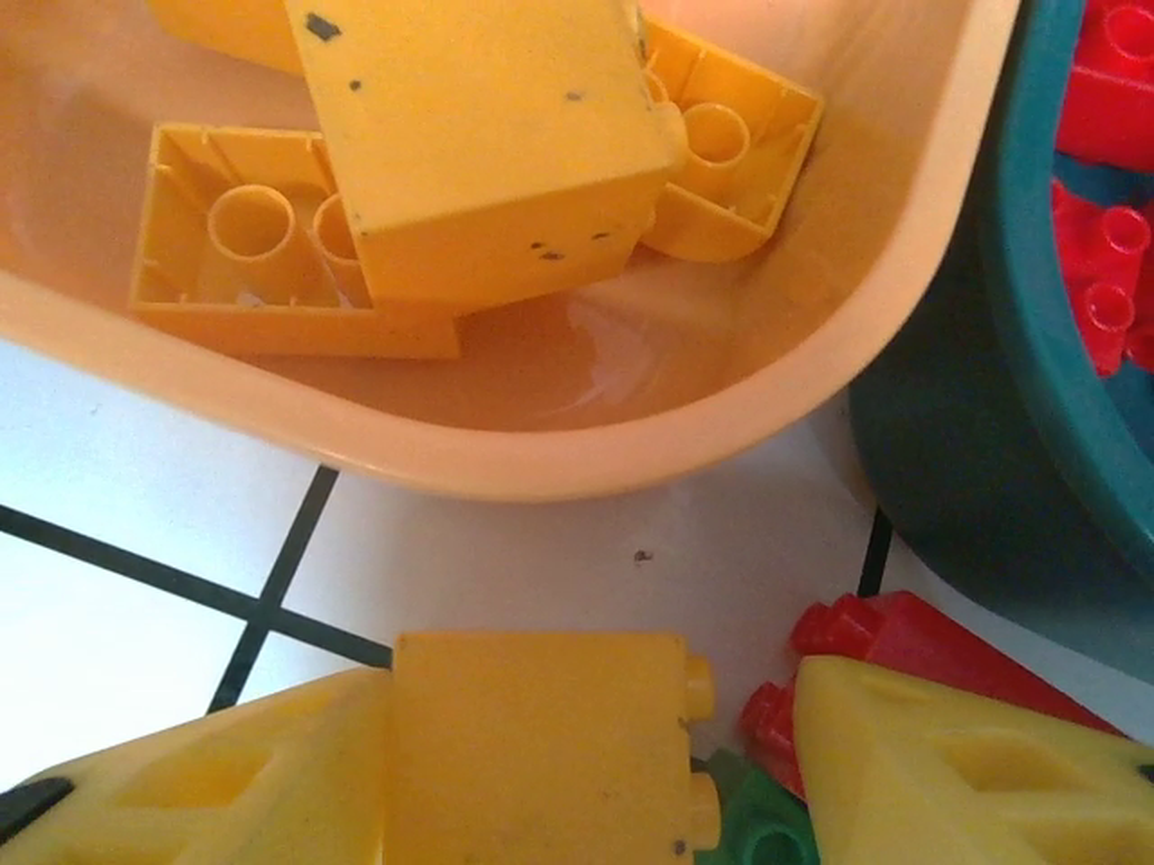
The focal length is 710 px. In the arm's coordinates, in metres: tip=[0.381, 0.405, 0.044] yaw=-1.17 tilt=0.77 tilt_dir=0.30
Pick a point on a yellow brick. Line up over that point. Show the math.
Yellow brick: at (538, 743)
Spot straight below the gripper: (592, 702)
Gap right in the picture: about -0.007 m
Gap up in the picture: about -0.004 m
Picture right, in the arm's axes = (cos(yaw), sin(yaw)) = (cos(-1.17), sin(-1.17)) = (0.390, -0.921)
Picture up, in the arm's axes = (-sin(yaw), cos(yaw)) = (0.921, 0.390)
Move = gap right * picture right + gap up * picture up = -0.007 * (0.390, -0.921) + (-0.004) * (0.921, 0.390) = (-0.006, 0.005) m
Goal = tip + move = (0.381, 0.405) + (-0.006, 0.005) = (0.375, 0.410) m
Length of the move = sqrt((-0.006)^2 + 0.005^2) = 0.008 m
Lined up before moving (within 0.02 m)? 0.008 < 0.02, so yes
